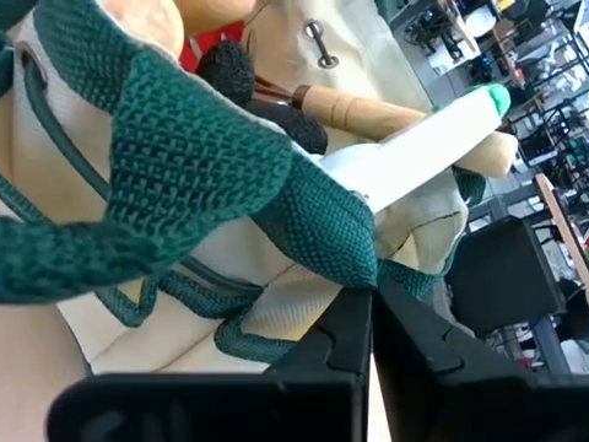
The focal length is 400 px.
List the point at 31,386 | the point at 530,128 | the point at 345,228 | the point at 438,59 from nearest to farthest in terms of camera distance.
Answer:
the point at 345,228 → the point at 31,386 → the point at 438,59 → the point at 530,128

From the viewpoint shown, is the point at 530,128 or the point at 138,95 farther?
the point at 530,128

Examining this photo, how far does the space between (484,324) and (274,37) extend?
211.5cm

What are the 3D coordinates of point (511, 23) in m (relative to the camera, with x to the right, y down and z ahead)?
(2.764, -2.514, 4.808)

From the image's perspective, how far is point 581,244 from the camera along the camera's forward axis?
2.030 metres

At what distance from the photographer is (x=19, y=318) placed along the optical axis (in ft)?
0.539

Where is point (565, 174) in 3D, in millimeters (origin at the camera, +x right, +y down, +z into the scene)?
(3036, -517, 4171)

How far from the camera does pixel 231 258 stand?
113 millimetres

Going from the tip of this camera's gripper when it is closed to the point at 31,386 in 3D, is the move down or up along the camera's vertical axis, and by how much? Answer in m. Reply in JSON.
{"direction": "down", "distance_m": 0.044}

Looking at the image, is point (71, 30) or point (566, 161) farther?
point (566, 161)

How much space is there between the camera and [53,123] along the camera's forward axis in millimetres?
108

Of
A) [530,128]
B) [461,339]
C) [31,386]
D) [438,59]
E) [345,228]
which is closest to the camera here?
[461,339]

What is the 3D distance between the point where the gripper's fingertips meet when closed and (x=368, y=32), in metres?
0.137

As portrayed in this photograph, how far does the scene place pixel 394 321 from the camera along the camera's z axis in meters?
0.076

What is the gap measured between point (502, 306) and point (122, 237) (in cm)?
218.4

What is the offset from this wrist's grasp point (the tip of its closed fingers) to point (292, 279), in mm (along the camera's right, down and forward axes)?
(-20, -3, 3)

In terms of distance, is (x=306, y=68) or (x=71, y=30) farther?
(x=306, y=68)

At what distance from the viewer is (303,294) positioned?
11.0 centimetres

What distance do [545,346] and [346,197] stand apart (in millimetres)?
2484

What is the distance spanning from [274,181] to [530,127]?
5.390 m

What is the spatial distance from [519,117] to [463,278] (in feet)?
11.465

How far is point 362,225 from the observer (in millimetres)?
90

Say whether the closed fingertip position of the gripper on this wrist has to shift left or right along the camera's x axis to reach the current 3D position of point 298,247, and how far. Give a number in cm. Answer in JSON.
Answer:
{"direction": "left", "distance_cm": 1.9}

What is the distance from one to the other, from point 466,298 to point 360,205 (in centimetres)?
221.9

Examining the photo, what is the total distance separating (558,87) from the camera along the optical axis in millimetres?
4369

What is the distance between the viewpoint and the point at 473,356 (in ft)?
0.197

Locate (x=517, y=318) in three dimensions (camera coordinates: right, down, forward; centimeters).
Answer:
(109.7, 48.1, 185.0)
